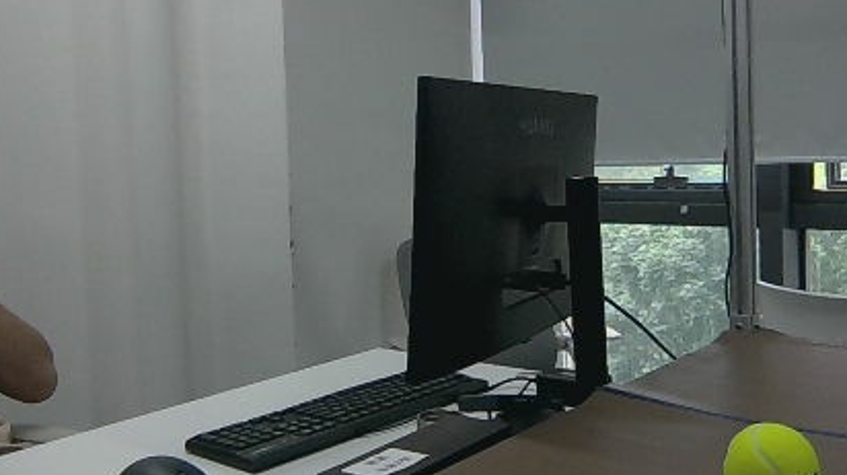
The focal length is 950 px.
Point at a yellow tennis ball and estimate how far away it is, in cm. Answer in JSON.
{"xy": [769, 465], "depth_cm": 68.0}
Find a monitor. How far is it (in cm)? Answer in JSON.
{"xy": [504, 194], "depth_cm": 111.6}
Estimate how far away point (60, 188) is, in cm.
254.5
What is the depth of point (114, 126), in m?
2.532
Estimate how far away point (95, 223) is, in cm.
259.6
